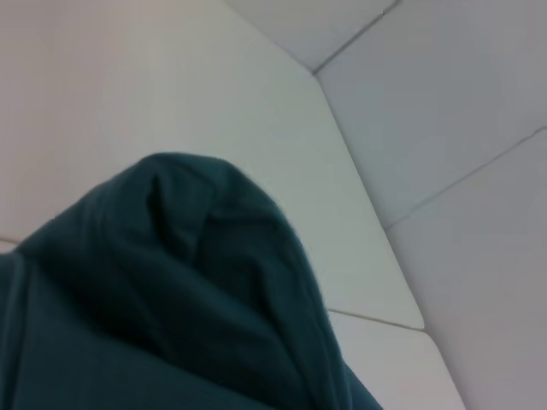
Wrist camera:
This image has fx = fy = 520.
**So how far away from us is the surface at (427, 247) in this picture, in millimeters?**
The camera is 866mm from the surface at (427, 247).

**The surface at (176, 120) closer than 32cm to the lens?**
Nope

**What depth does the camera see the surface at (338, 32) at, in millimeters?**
1034mm or so.

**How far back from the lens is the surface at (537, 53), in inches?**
Close to 32.3in.

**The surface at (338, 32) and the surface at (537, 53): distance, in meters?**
Roughly 0.368m.

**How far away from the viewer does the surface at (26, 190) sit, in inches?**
The surface at (26, 190) sits about 14.5in away.

